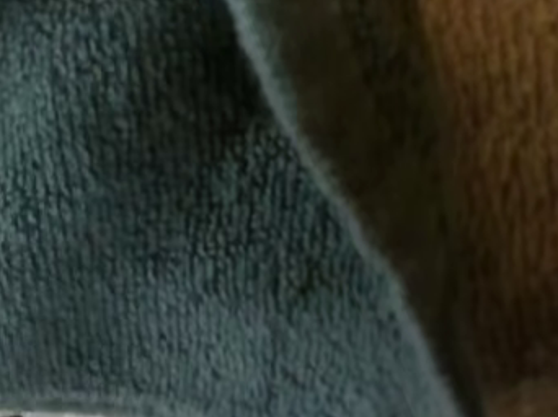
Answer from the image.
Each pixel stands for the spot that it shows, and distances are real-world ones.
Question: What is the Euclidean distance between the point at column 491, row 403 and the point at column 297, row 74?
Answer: About 5.9 centimetres apart.

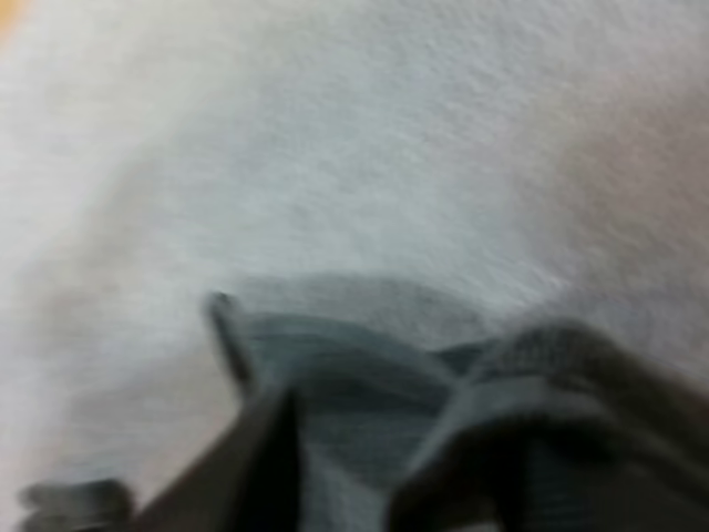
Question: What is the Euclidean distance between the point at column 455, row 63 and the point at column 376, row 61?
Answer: About 3.6 centimetres apart.

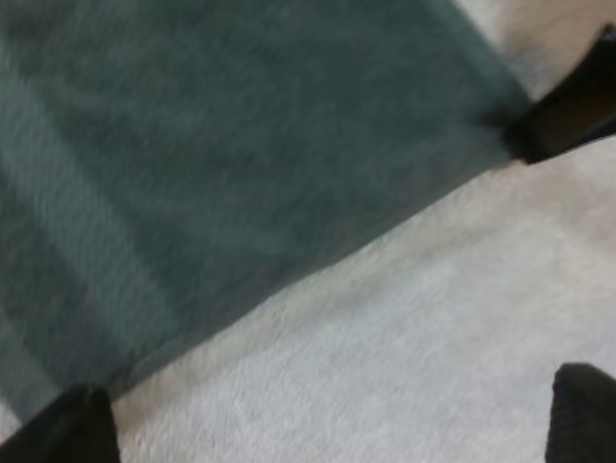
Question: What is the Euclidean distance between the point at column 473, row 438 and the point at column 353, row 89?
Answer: About 18.4 centimetres apart.

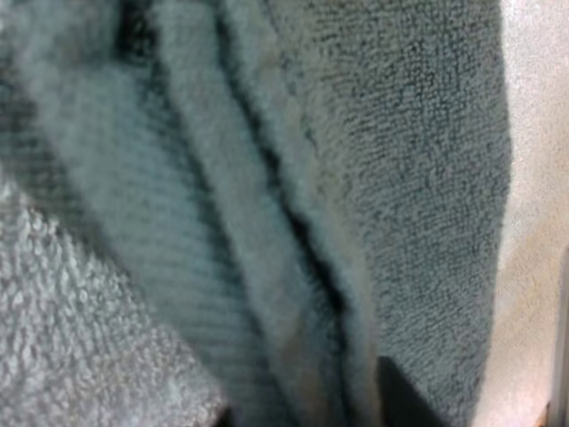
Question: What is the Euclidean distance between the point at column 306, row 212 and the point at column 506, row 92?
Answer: About 9.8 centimetres apart.

